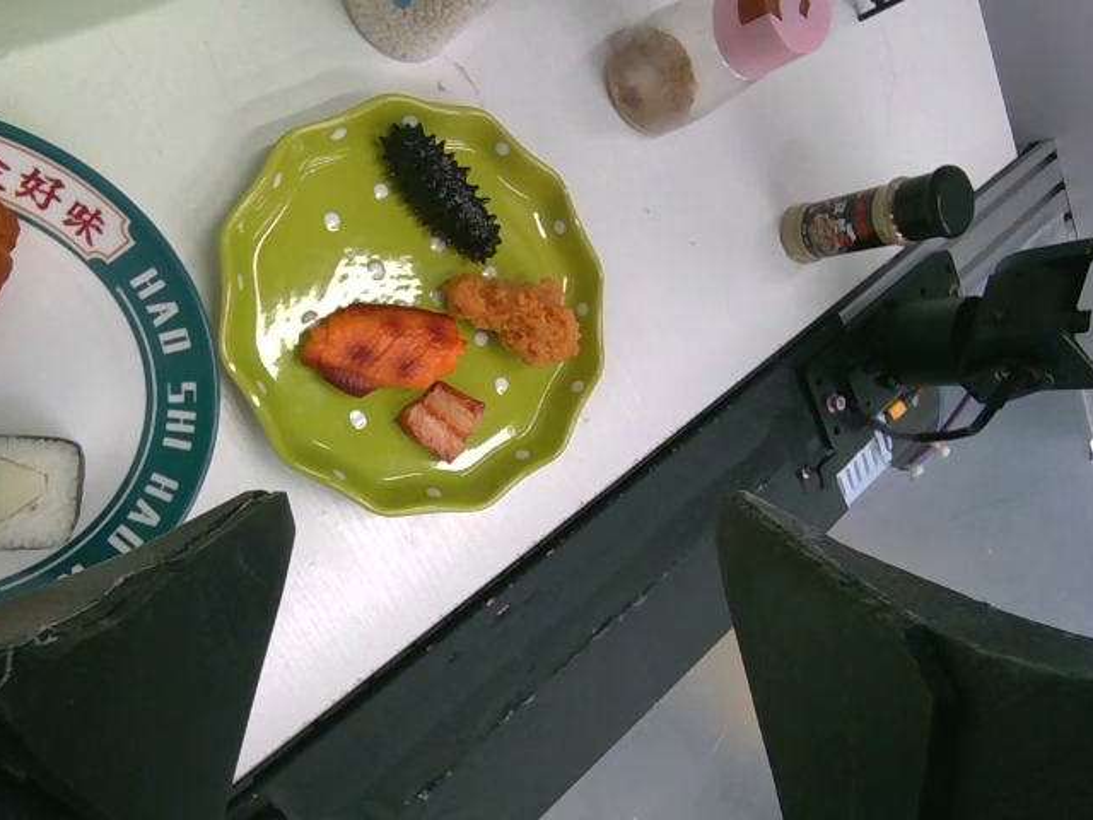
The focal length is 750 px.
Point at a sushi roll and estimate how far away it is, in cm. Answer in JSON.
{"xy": [16, 474], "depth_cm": 26.4}
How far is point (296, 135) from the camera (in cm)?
31.5
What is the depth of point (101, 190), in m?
0.280
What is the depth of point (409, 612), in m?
0.374
